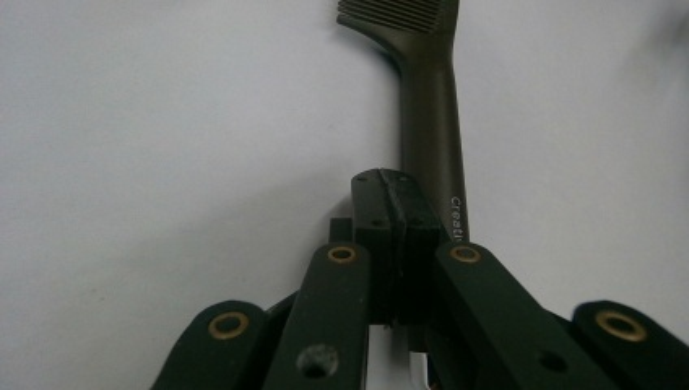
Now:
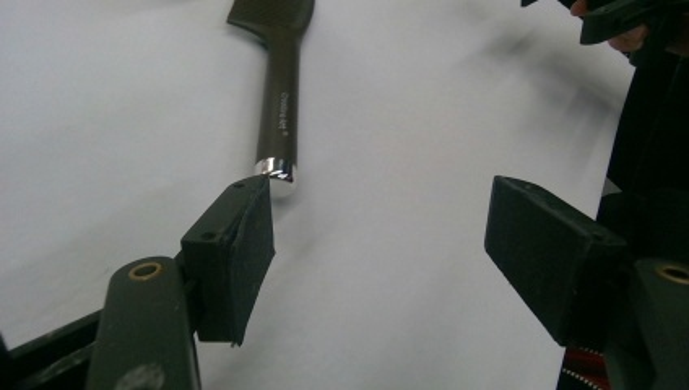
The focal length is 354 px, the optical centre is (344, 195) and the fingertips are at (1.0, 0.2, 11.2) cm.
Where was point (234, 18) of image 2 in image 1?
[347, 15]
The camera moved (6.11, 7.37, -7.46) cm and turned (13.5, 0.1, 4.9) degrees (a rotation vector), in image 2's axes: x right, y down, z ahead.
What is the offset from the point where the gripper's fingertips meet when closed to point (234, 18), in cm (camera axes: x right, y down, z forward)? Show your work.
Same point in image 1: (347, 15)
Lens distortion: small
Without the rotation = (347, 15) rotated by (-13.5, -0.1, -4.9) degrees = (335, 111)
Shift in x = 335 - 234 = 101 px
Pixels from centre = 335 - 344 = -9 px
Depth = (focal length × move right - pixels from centre × move ahead) / shift = (354 × 6.11 - (-9) × (-7.46)) / 101 = (2162.94 - 67.14) / 101 = 2095.8 / 101 = 20.8 cm
Right of the camera = (x - centre x) × depth / focal length = (234 - 344) × 20.8 / 354 = -6.5 cm
Down from the camera = (y - centre y) × depth / focal length = (18 - 195) × 20.8 / 354 = -10.4 cm
From the fingertips = (right, down, depth) - fingertips = (-6.5, -10.4, 20.8) - (1.0, 0.2, 11.2) = (-7.5, -10.6, 9.6) cm
Is that point where the fingertips would close? no
